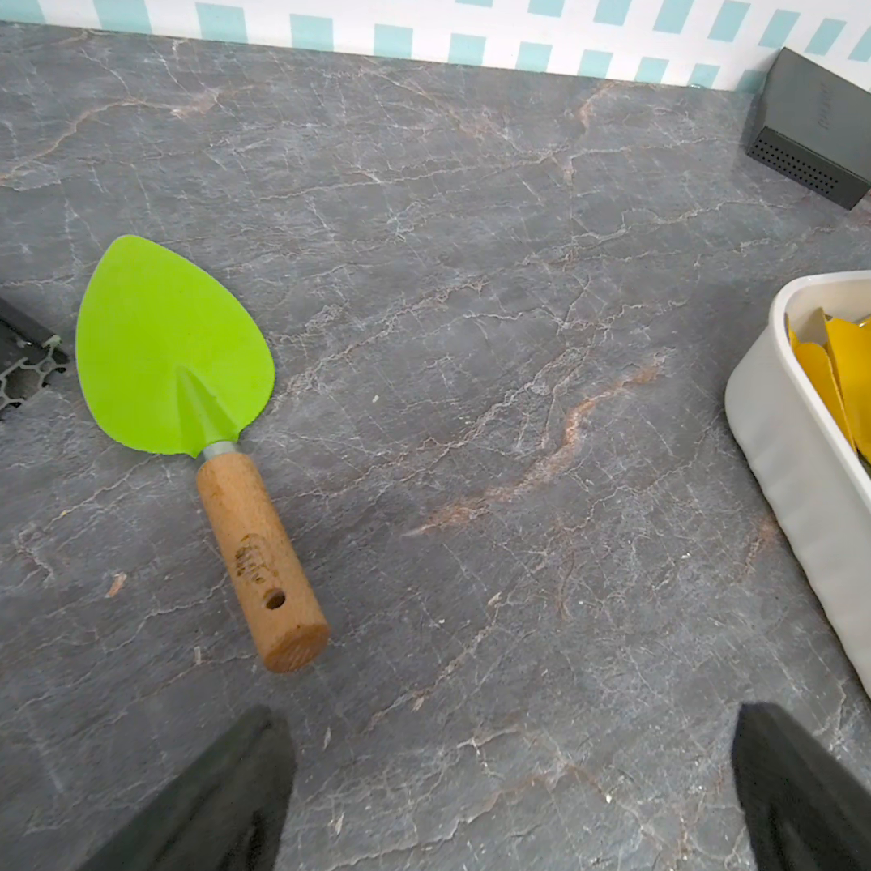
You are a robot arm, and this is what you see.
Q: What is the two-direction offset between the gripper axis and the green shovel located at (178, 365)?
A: 0.145 m left / 0.003 m up
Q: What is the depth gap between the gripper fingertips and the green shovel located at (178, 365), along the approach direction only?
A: 0.165 m
